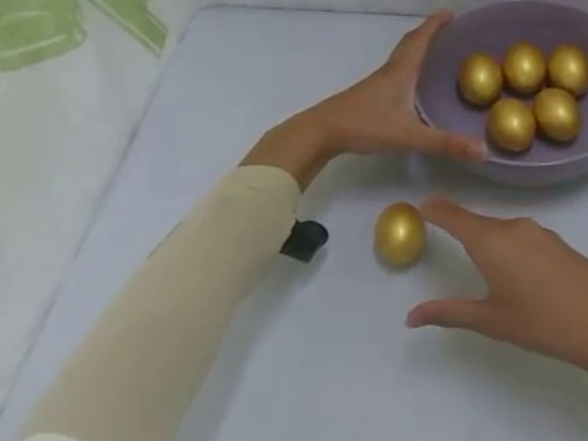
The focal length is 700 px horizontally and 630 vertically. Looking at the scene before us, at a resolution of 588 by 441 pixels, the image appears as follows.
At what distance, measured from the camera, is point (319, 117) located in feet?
1.720

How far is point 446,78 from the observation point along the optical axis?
626 mm

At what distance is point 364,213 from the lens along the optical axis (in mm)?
620

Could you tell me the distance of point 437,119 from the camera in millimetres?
625

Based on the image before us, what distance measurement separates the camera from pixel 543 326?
403 millimetres

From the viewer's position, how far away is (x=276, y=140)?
0.535 m

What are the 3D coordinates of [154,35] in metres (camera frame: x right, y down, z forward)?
(-0.129, -0.199, 0.726)

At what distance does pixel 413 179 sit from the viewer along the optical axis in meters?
0.621

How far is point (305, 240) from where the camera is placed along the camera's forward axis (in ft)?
1.899

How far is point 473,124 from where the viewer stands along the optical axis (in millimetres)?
617
